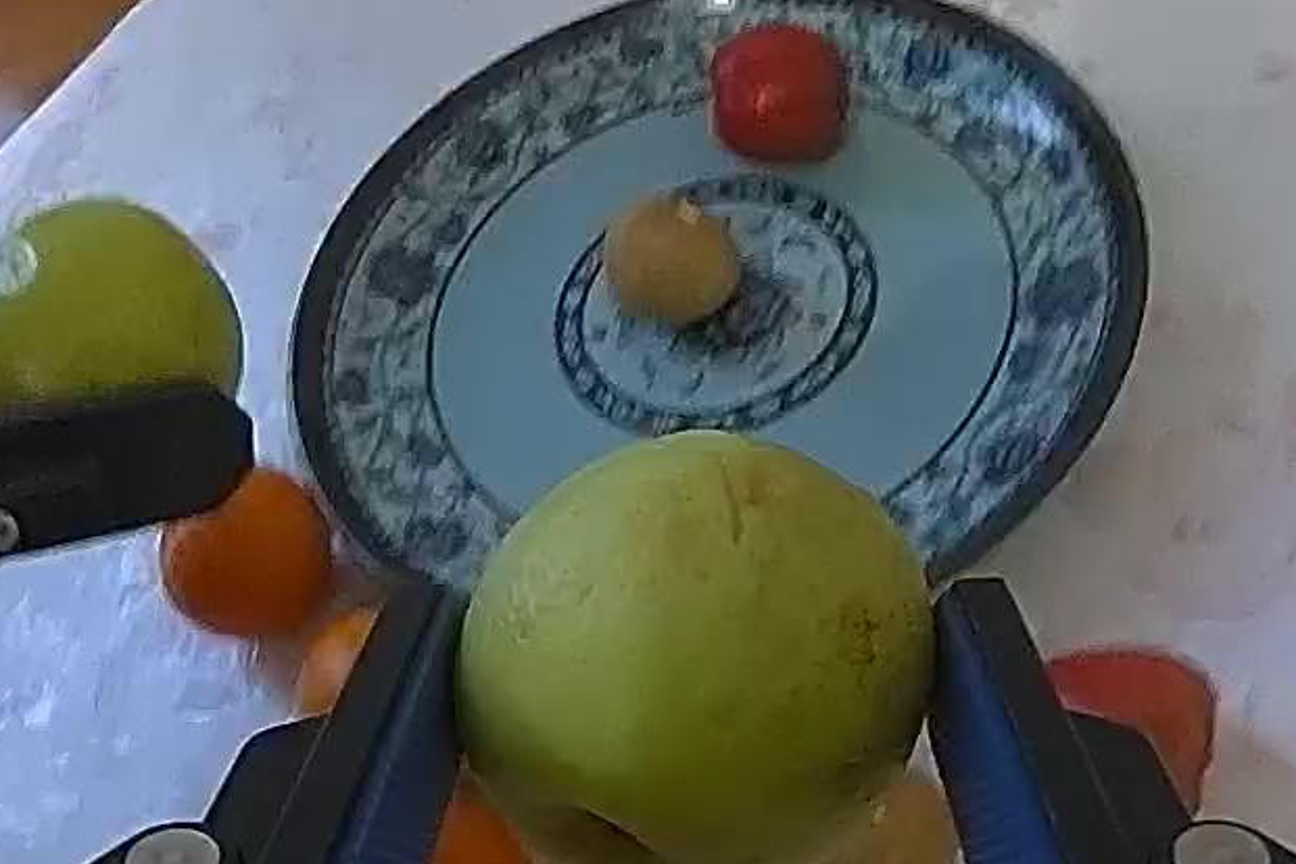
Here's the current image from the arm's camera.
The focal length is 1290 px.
Robot gripper fingers open to 47 millimetres: is the red fruit @ (x=779, y=82) too wide to fit between them?
Options: No | Yes
No
Toward the red fruit @ (x=779, y=82) in the image: is the blue patterned plate @ (x=929, y=326) moved up or down?
Options: up | down
up
Toward which side of the image, left or right, must the blue patterned plate @ (x=929, y=326) move to be horizontally centred?
Options: right | left
left
